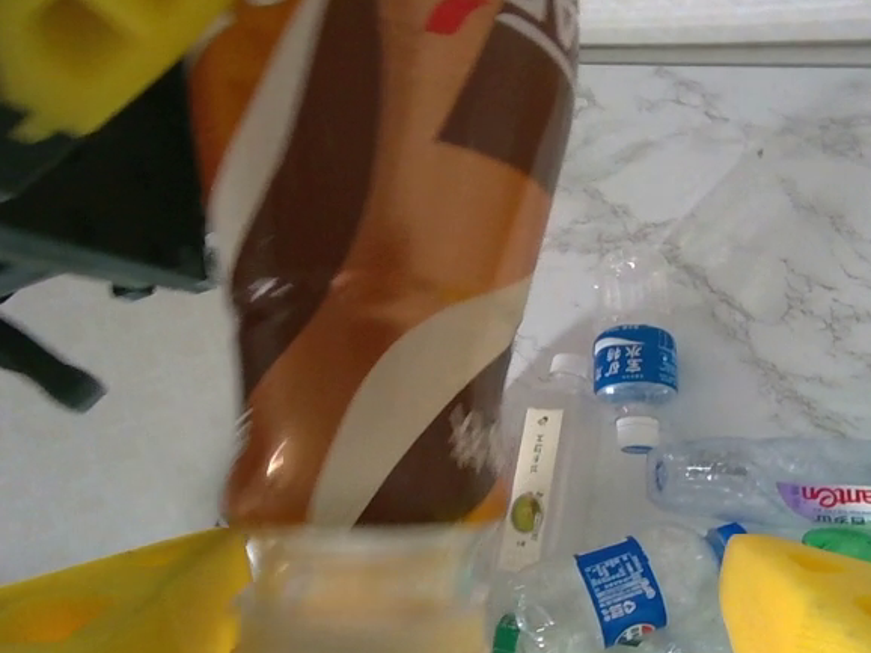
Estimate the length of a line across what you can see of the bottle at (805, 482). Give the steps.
True span ~ 5.4 cm
Edge pixels: (802, 529), (809, 439)
Span in the image = sqrt((809 - 802)**2 + (529 - 439)**2) = 90 px
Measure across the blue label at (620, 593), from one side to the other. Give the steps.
True span ~ 4.1 cm
Edge pixels: (592, 604), (656, 581)
Span in the image = sqrt((656 - 592)**2 + (604 - 581)**2) = 68 px
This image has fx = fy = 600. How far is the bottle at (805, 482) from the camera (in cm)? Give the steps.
Distance from the camera = focal length * true span / span in the image = 600 * 5.4 / 90 = 36.0 cm
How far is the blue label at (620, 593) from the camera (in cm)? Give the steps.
Distance from the camera = focal length * true span / span in the image = 600 * 4.1 / 68 = 36.2 cm
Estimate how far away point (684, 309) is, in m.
0.495
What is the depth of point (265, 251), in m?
0.067
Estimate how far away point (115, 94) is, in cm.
7.3
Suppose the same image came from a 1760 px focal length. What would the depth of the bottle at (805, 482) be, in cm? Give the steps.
Distance from the camera = focal length * true span / span in the image = 1760 * 5.4 / 90 = 105.6 cm
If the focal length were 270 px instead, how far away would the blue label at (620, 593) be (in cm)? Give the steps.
Distance from the camera = focal length * true span / span in the image = 270 * 4.1 / 68 = 16.3 cm
